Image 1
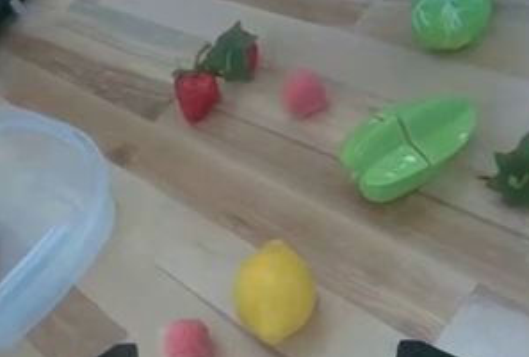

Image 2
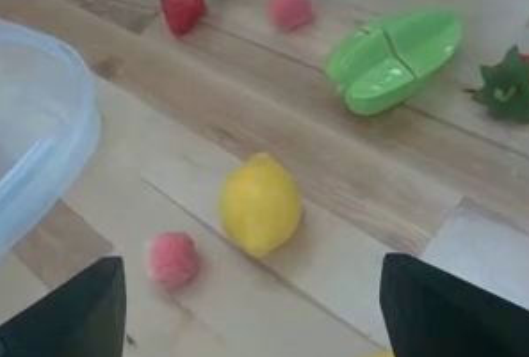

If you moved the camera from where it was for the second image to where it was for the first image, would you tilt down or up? up
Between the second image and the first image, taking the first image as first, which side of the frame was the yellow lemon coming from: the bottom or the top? the bottom
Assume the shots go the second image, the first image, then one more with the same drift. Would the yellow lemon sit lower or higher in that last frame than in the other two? lower
